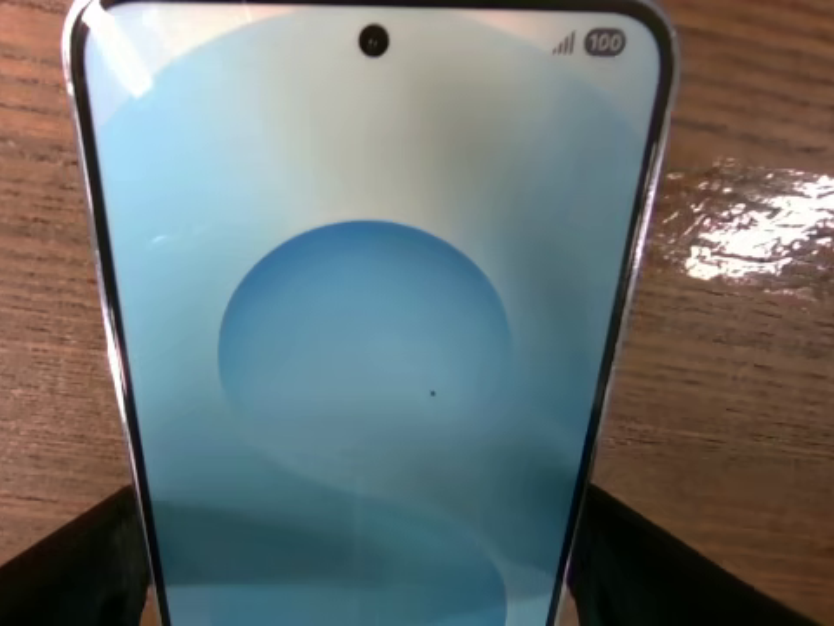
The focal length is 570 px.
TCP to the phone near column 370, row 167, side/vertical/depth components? 0.2 cm right, then 5.9 cm up, then 0.5 cm back
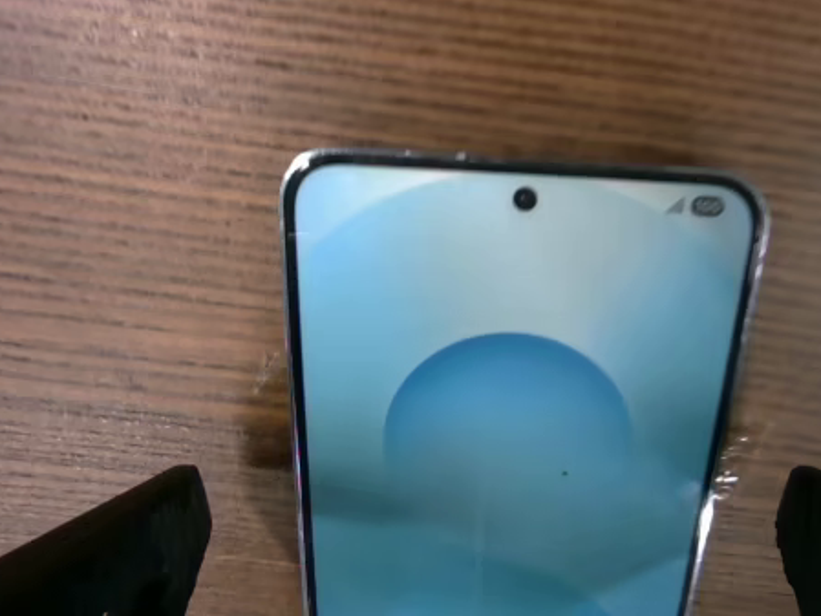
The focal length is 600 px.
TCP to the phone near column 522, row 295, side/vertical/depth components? 0.4 cm right, then 3.2 cm up, then 1.0 cm forward
